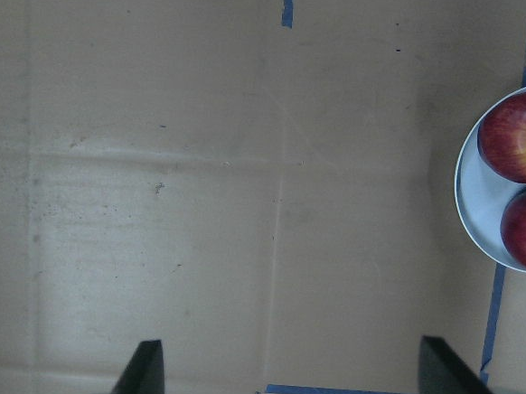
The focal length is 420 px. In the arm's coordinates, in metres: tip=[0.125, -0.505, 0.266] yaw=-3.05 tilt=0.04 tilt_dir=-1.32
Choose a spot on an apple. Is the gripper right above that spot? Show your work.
Apple: at (511, 131)
Going straight down, the gripper lands at: (273, 238)
Offset right in the image ≈ 0.197 m
Offset up in the image ≈ 0.097 m
Image right, in the arm's axes = (cos(yaw), sin(yaw)) = (cos(-3.05), sin(-3.05)) = (-0.996, -0.091)
Image up, in the arm's axes = (-sin(yaw), cos(yaw)) = (0.091, -0.996)
Move = offset right × image right + offset up × image up = 0.197 × (-0.996, -0.091) + 0.097 × (0.091, -0.996) = (-0.187, -0.115) m
Goal = tip + move = (0.125, -0.505) + (-0.187, -0.115) = (-0.062, -0.620) m
Length of the move = √((-0.187)² + (-0.115)²) = 0.220 m
Lined up (within 0.02 m)? 0.220 ≥ 0.02, so no
